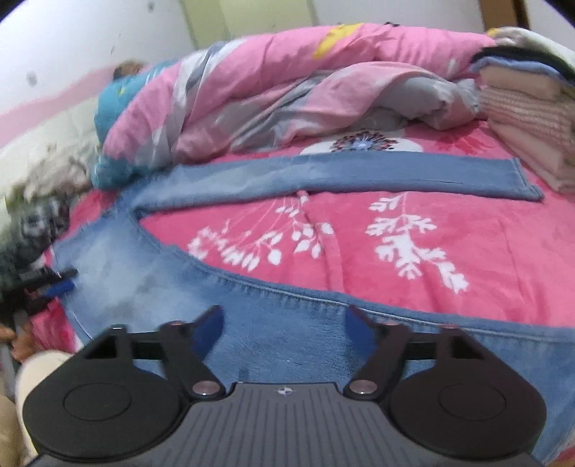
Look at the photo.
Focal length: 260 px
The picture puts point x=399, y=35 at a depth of 0.45 m.
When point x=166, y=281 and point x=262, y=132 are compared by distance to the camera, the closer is point x=166, y=281.
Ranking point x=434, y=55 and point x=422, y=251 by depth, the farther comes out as point x=434, y=55.
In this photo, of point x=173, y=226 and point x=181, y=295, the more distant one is point x=173, y=226.
